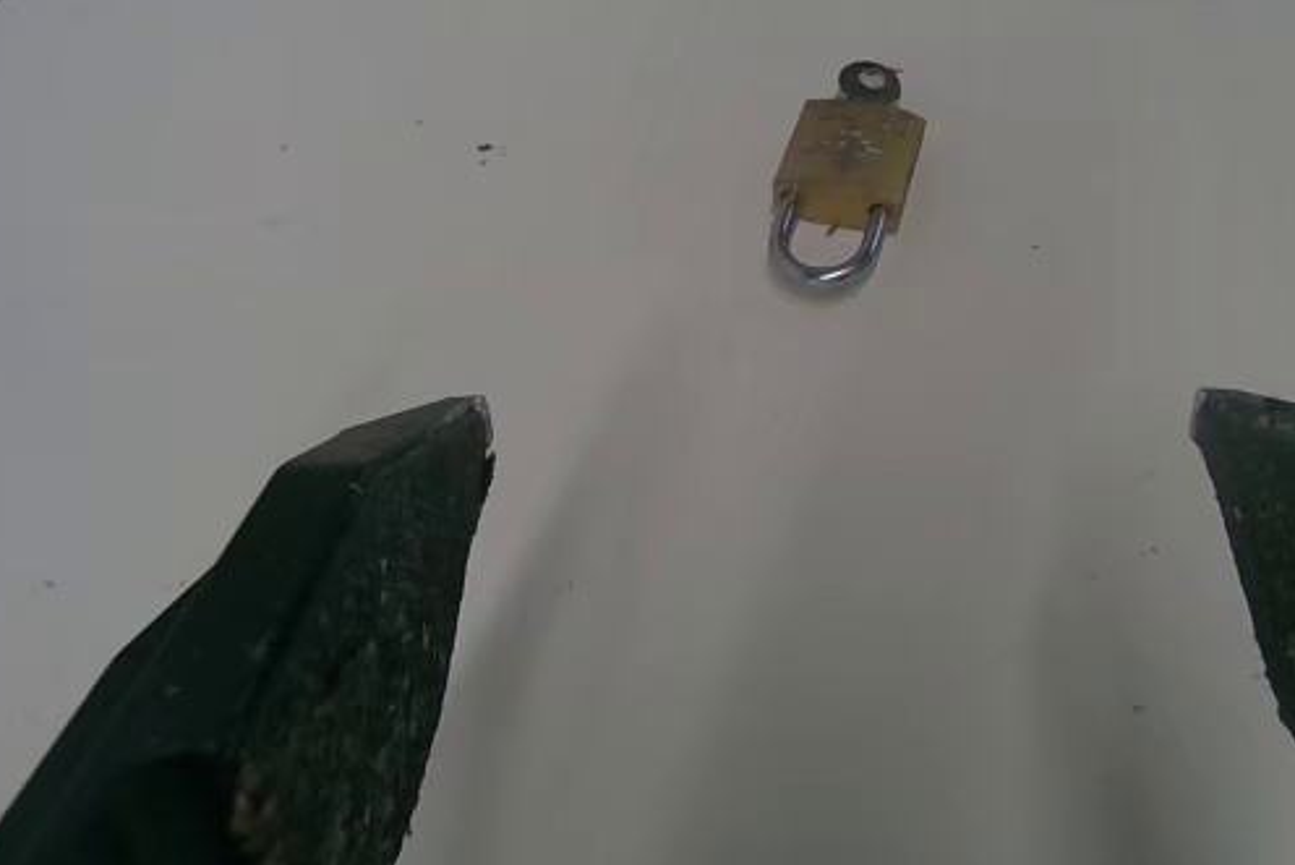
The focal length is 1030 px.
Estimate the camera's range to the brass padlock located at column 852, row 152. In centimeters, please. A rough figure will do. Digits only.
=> 18
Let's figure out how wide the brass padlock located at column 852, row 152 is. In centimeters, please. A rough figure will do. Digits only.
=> 2
